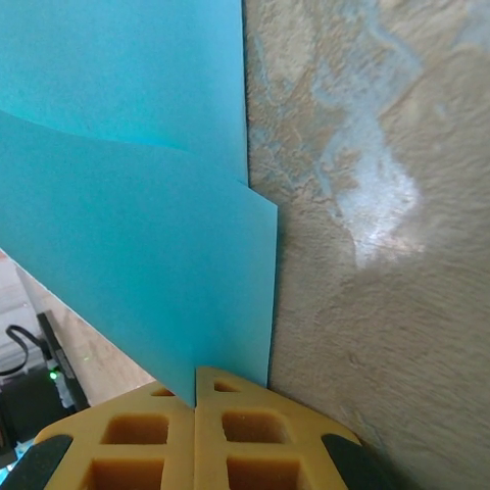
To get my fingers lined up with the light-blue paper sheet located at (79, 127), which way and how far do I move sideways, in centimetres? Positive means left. +1.9
